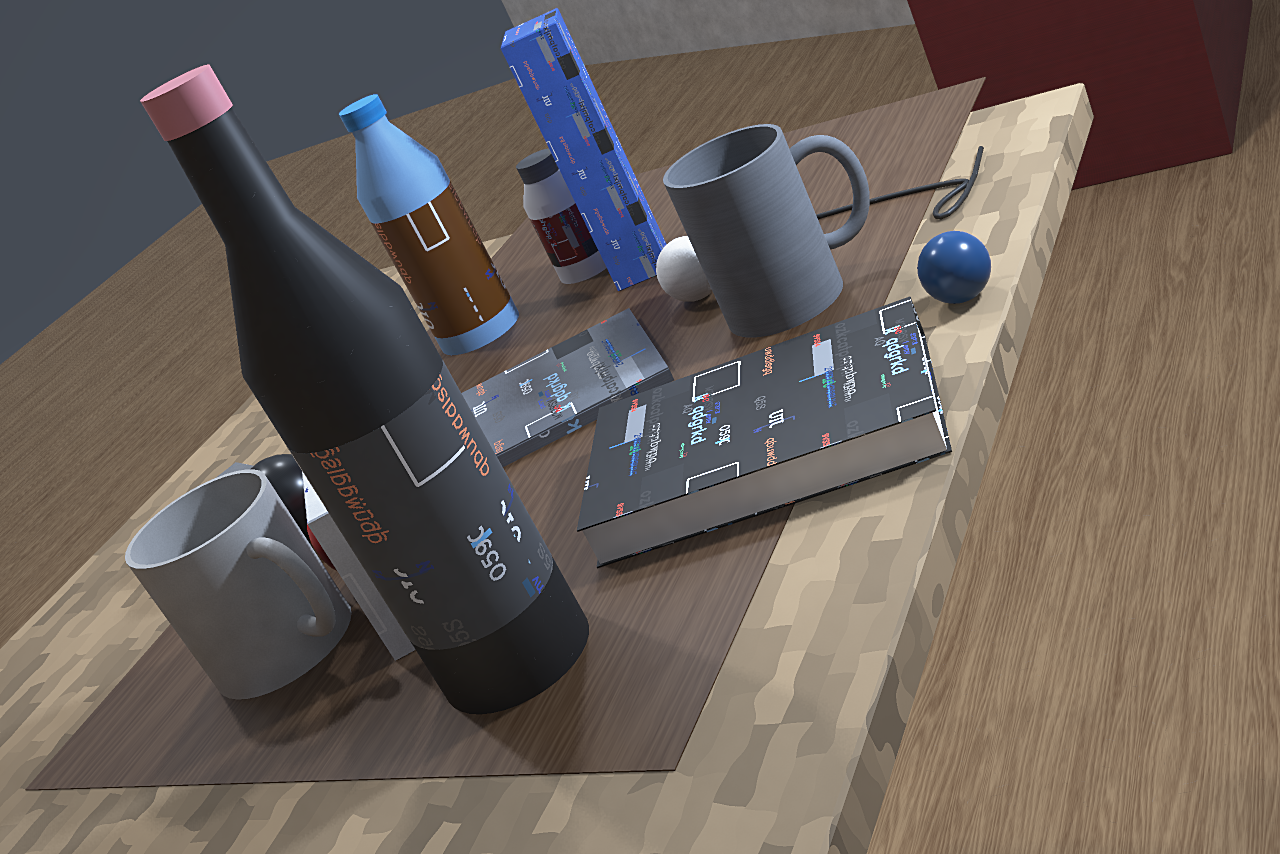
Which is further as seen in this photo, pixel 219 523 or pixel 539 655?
pixel 219 523

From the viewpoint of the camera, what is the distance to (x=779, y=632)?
62.9 cm

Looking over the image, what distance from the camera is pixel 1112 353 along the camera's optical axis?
2.413 meters

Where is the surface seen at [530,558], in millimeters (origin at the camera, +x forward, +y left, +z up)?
(654, 49, -59)

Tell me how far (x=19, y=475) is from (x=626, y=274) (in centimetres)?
382.6

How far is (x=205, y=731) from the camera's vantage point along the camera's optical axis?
2.503 feet

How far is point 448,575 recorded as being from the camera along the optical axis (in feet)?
2.070

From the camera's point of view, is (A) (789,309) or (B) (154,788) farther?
(A) (789,309)

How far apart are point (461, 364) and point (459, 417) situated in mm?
430

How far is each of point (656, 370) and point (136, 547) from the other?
0.312m

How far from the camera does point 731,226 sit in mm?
844

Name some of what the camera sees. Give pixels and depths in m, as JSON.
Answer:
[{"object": "box", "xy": [584, 147], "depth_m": 0.992}, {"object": "mug", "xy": [763, 226], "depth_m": 0.844}]

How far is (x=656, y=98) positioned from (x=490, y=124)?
93.7 cm

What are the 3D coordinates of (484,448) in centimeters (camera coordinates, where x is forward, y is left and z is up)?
(64.1, 6.8, -0.9)

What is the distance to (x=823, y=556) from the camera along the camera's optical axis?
0.663m

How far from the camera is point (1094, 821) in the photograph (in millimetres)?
1625

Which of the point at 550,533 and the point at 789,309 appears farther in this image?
the point at 789,309

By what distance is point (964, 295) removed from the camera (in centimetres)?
79.5
